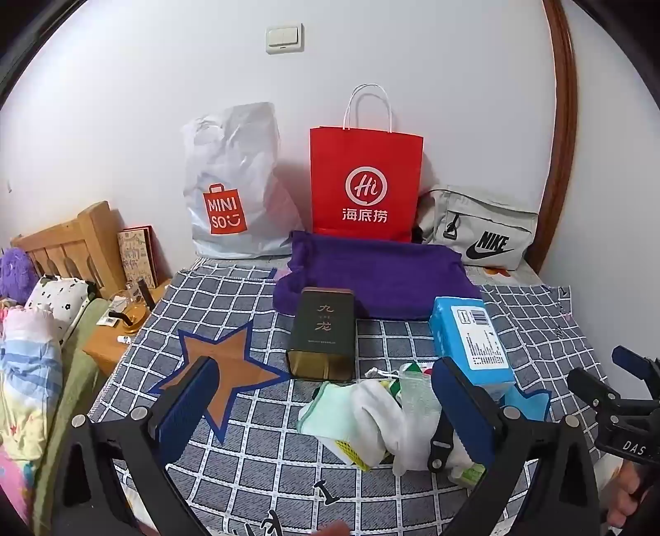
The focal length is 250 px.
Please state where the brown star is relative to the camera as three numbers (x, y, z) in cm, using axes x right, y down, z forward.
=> (-13.1, 11.1, 32.3)
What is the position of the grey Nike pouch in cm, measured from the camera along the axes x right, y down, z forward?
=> (35.1, -12.9, 49.7)
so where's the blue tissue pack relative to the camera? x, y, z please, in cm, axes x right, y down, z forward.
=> (19.4, 6.9, 29.5)
